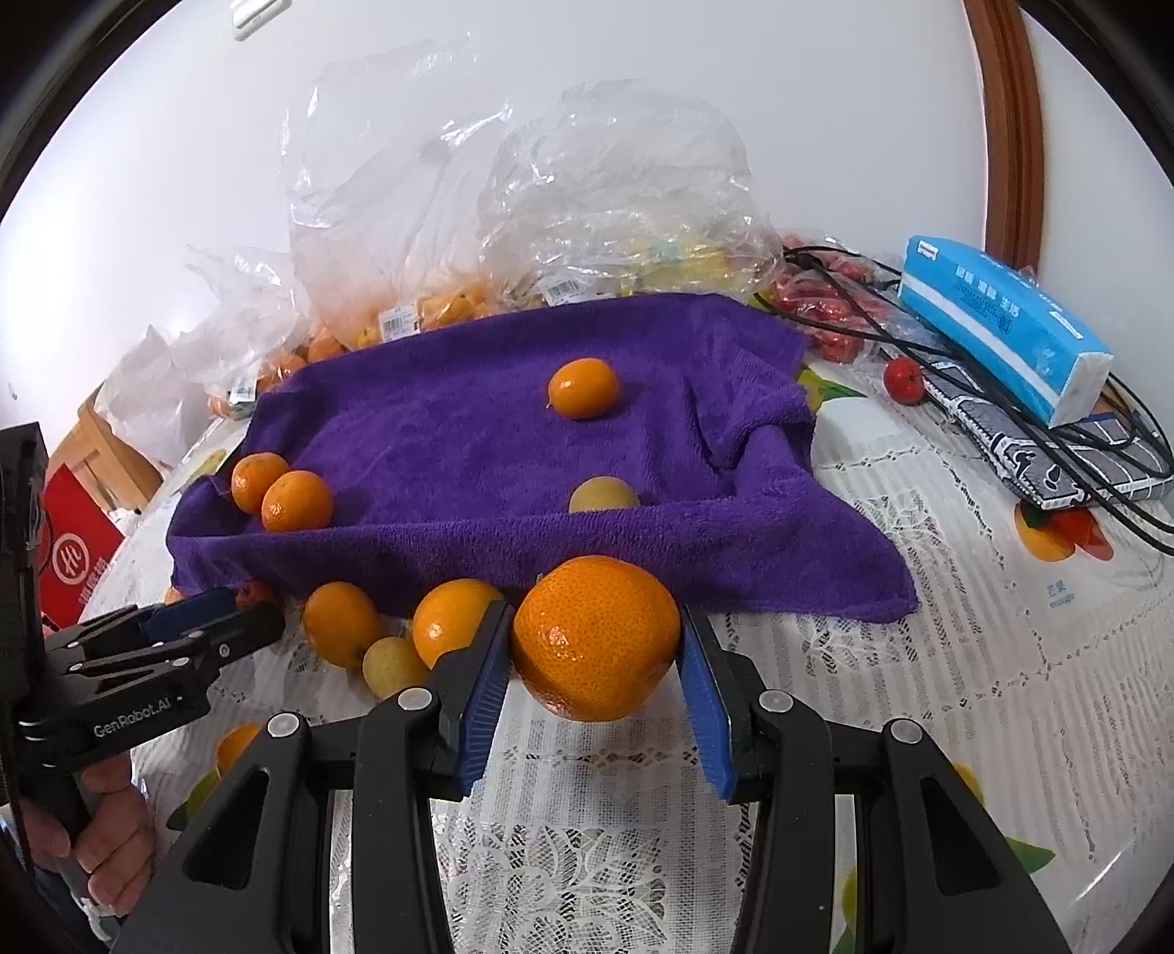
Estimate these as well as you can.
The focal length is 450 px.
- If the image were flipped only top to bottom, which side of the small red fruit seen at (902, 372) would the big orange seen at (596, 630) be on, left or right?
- left
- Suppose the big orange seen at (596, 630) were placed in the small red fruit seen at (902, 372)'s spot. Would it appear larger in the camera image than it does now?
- no
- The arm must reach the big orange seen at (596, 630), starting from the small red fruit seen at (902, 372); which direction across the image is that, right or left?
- left
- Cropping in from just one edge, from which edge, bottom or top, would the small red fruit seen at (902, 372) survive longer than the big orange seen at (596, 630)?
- bottom
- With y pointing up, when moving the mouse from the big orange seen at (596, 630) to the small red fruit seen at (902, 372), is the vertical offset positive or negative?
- positive
